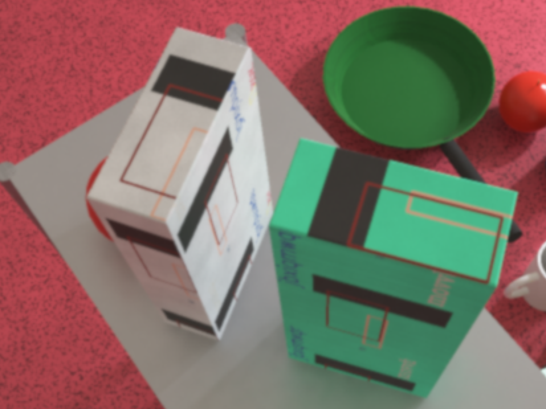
<question>Say the depth of the pan near <412, 82>. Tell me briefly.</question>
<answer>About 108.7 centimetres from the camera.</answer>
<question>Distance of the box near <190, 181> relative to the point at <367, 117>? Tell me briefly.</question>
<answer>Roughly 78.2 centimetres.</answer>
<question>In terms of depth, which comes first from the camera: the point at <273, 340> or the box near <190, 181>? Tell me briefly.</question>
<answer>The box near <190, 181> is closest.</answer>
<question>In terms of distance to the camera, which is greater: the point at <367, 117> or the point at <179, 253>? Tell me briefly.</question>
<answer>It would be the point at <367, 117>.</answer>
